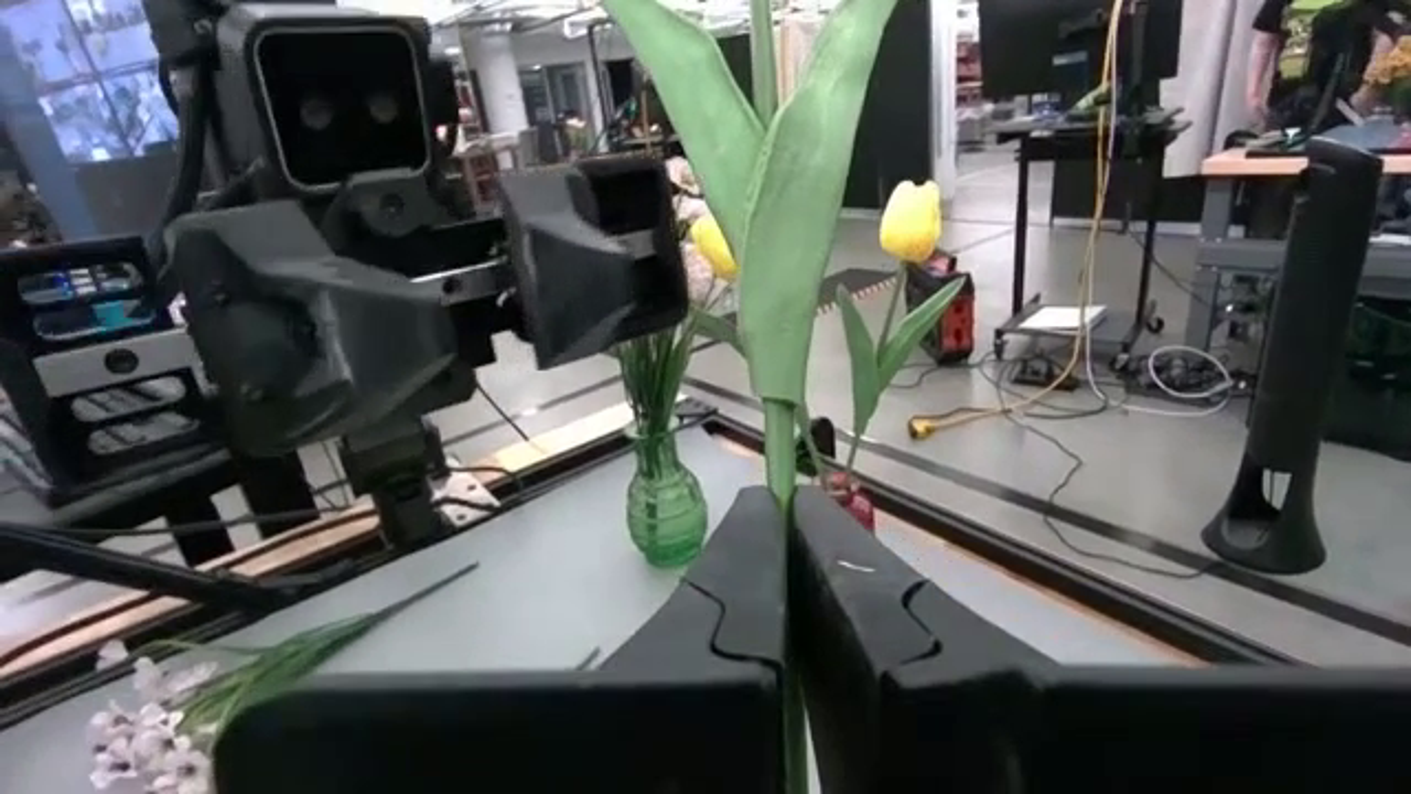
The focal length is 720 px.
Were the two exactly the same model, which would appear bigger in this gripper's view, the green vase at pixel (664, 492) or the broad leaf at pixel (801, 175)?
The broad leaf

Suppose the green vase and the broad leaf were shifted, keeping their distances from the camera, so it looked straight through both. Which would be at the back, the green vase or the broad leaf?
The green vase

